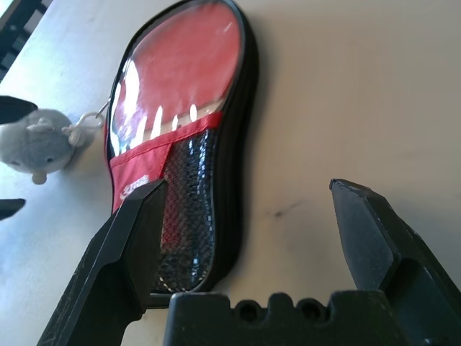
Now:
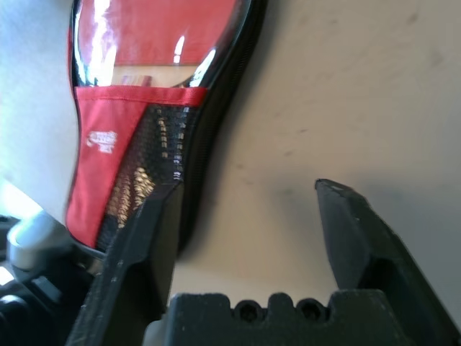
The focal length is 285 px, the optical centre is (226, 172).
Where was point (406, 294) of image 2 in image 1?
on the gripper
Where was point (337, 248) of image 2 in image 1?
on the gripper
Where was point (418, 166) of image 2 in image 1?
out of view
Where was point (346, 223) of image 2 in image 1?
on the gripper
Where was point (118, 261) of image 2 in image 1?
on the gripper
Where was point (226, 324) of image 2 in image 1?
on the gripper
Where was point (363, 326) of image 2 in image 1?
on the gripper
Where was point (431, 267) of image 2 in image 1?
out of view
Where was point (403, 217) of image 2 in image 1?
out of view
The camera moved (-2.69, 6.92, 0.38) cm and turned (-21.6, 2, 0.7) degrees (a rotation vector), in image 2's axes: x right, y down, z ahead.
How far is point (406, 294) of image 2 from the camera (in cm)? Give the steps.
In image 1: it moves with the camera, so can't triangulate
Depth by eye ≈ 7.0 cm
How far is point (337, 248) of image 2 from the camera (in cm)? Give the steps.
In image 1: it moves with the camera, so can't triangulate
Depth by eye ≈ 10.0 cm
